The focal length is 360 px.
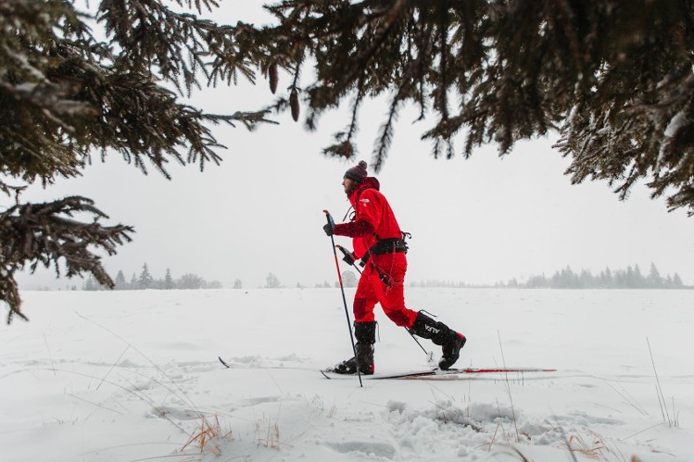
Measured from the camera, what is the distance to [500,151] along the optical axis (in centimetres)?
178

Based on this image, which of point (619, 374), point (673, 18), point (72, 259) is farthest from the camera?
point (619, 374)

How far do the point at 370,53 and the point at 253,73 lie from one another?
266cm

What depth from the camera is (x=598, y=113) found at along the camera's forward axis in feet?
7.10

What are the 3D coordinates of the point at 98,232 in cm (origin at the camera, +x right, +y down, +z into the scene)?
(-126, 1, 191)

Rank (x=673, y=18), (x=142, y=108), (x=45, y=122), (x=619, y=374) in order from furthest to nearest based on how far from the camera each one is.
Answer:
(x=619, y=374), (x=142, y=108), (x=45, y=122), (x=673, y=18)

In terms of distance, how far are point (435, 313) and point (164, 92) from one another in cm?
939

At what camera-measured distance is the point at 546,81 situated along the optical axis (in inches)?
69.2

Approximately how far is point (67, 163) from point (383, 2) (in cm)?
294

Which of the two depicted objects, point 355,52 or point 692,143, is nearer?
point 692,143

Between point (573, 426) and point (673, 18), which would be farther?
point (573, 426)

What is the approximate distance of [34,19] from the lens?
1.28 meters

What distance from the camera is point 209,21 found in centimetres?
332

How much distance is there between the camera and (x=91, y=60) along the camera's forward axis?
2856 millimetres

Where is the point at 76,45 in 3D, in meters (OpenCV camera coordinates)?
(-2.03, -1.39, 2.84)

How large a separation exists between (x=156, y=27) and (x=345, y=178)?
241 cm

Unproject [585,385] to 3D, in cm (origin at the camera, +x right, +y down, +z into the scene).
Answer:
(234, 152, 345)

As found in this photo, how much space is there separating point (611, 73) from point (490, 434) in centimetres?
204

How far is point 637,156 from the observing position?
7.66 ft

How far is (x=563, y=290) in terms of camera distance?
1828 centimetres

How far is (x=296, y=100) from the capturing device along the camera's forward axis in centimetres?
171

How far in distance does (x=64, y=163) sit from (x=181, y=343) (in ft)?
12.7

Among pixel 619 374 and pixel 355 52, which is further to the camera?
pixel 619 374
